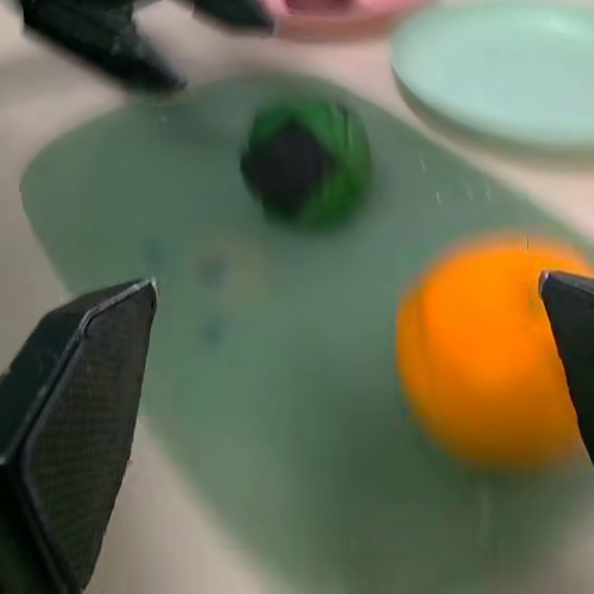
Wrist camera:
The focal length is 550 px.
### A bar sliding in from the right side of the image would reach which one last, the green ball at (307, 169) or the orange ball at (480, 367)?
the green ball

### Using a depth slice that isolates whichever of the orange ball at (480, 367) and the green ball at (307, 169) is nearer, would the slice contain the green ball at (307, 169)?
no

### Would moving the green ball at (307, 169) a bit to the right, as the camera sees it, bring it sideways closer to the orange ball at (480, 367)?
yes

### Which direction should the orange ball at (480, 367) be pushed, toward the camera or away from the camera, so it ends up the same distance from the lens as the green ball at (307, 169)?
away from the camera

